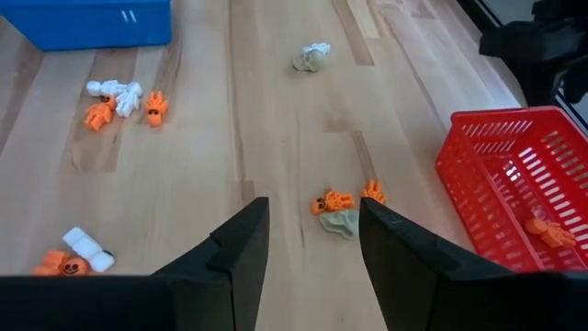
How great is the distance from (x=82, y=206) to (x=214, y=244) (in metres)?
0.204

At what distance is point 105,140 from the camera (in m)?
0.254

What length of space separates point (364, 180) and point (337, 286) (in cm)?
9.4

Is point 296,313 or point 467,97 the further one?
point 467,97

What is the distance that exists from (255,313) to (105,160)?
8.57 inches

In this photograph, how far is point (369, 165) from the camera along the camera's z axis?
10.75 inches

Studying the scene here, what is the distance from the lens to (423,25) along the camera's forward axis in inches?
16.28

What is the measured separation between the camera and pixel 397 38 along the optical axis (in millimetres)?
389

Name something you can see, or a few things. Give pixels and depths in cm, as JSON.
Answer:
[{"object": "orange trinket", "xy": [547, 229], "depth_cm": 24.3}]

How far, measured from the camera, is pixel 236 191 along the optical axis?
243 millimetres

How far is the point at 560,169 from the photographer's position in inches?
10.14

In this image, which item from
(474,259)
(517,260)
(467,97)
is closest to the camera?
(474,259)

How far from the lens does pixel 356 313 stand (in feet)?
0.670

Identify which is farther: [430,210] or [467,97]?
[467,97]

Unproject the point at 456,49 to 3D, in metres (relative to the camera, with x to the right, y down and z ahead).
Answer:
(0.215, -0.152, 0.391)

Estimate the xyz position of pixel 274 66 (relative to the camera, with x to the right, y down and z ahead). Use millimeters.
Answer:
(-20, -108, 329)

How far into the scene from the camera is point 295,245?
0.738 feet

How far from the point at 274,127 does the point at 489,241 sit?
198 mm
